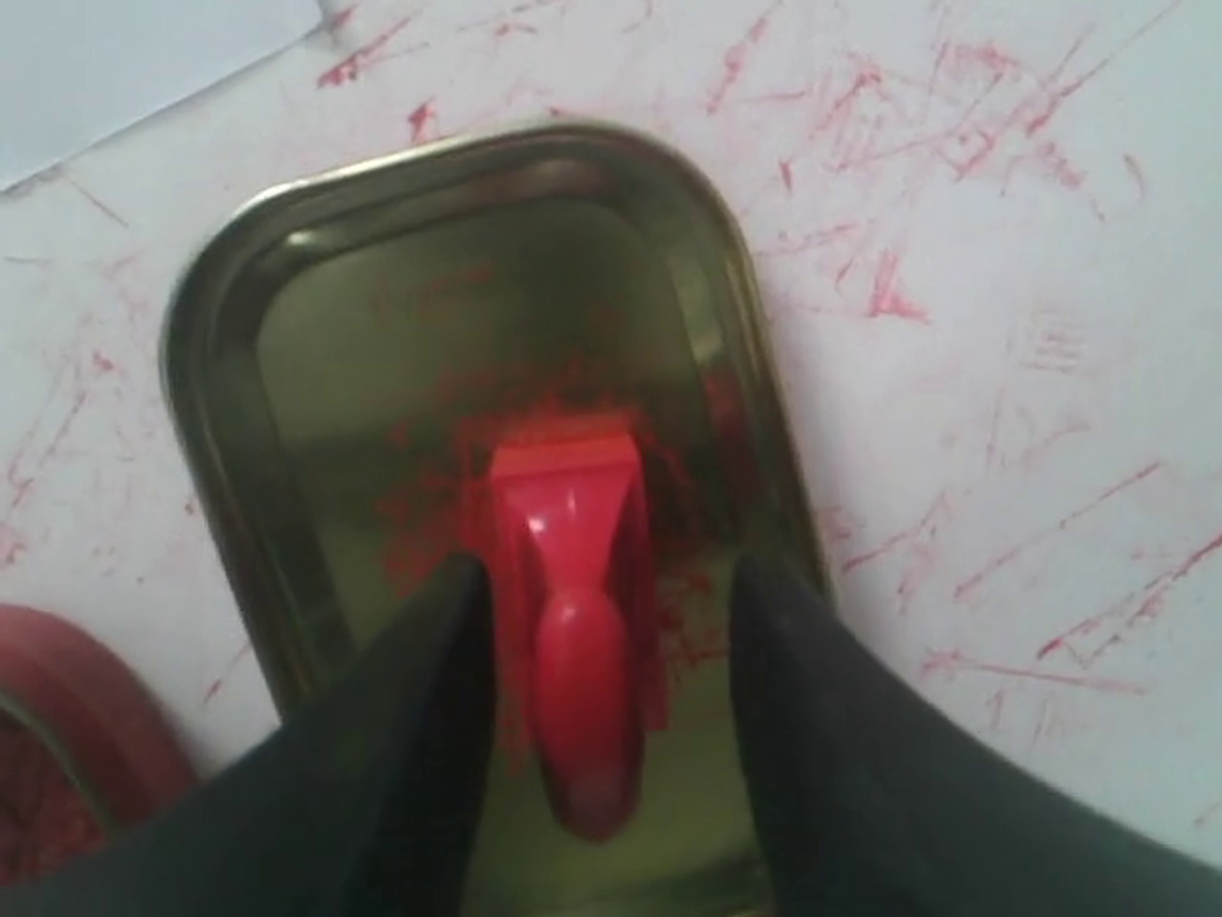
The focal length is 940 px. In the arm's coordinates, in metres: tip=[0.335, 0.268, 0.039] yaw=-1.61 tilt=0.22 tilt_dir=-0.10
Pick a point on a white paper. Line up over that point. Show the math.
White paper: pixel (90, 67)
Going straight down, the gripper lands at: (605, 670)
Gap right in the image ≈ -0.074 m
Gap up in the image ≈ 0.077 m
Image right, in the arm's axes = (cos(yaw), sin(yaw)) = (cos(-1.61), sin(-1.61)) = (-0.039, -0.999)
Image up, in the arm's axes = (-sin(yaw), cos(yaw)) = (0.999, -0.039)
Move = gap right × image right + gap up × image up = -0.074 × (-0.039, -0.999) + 0.077 × (0.999, -0.039) = (0.080, 0.071) m
New position = tip + move = (0.335, 0.268) + (0.080, 0.071) = (0.415, 0.339) m
Distance to move = √(0.080² + 0.071²) = 0.107 m
Lined up to begin with (within 0.02 m)? 0.107 ≥ 0.02, so no
